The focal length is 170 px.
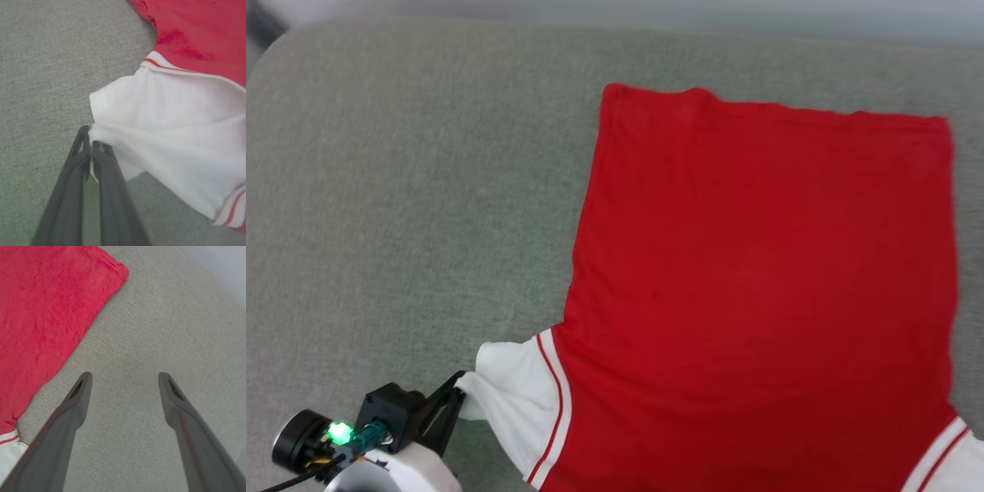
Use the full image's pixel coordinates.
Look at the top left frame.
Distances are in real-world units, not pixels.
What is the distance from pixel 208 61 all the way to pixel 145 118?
0.242ft

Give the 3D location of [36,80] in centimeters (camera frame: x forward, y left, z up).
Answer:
(13.7, 7.6, 3.7)

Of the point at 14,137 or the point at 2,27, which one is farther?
the point at 2,27

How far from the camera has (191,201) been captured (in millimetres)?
121

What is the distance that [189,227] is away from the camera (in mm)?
118

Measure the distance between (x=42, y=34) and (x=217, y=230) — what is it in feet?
0.715

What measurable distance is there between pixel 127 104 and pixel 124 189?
0.254ft

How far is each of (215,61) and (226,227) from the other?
12.4cm

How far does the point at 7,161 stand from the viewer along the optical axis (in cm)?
11.6

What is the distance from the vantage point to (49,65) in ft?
0.466

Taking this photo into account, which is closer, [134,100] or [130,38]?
[134,100]

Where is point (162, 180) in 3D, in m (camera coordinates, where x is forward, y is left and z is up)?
(0.119, -0.027, -0.039)

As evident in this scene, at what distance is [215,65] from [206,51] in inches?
0.63

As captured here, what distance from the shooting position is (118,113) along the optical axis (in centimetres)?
12.8

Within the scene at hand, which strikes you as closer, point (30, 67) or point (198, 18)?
point (30, 67)

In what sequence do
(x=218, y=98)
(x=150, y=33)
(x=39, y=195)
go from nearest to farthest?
(x=39, y=195)
(x=218, y=98)
(x=150, y=33)

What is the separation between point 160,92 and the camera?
0.136 meters

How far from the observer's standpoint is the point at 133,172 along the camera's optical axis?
0.391 ft

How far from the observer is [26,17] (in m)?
0.164

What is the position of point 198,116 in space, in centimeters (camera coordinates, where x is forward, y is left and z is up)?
(13.5, -5.6, 0.5)

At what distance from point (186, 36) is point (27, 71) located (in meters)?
0.145

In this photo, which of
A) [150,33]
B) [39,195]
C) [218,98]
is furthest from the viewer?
[150,33]

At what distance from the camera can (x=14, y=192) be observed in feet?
0.365
